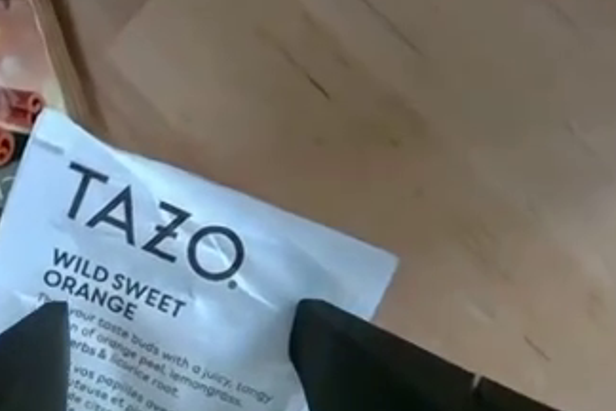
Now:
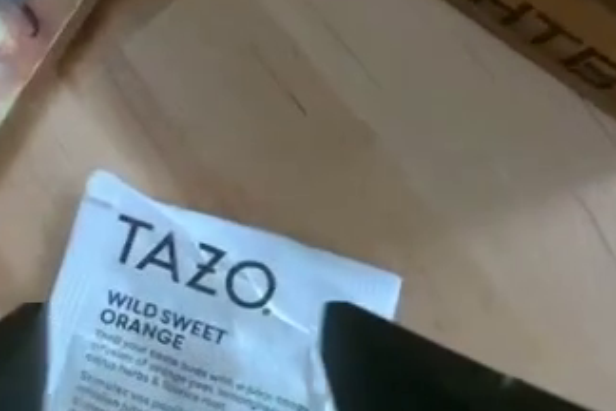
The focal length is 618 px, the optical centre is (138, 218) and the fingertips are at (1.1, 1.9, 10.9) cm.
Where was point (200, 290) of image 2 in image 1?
[158, 255]
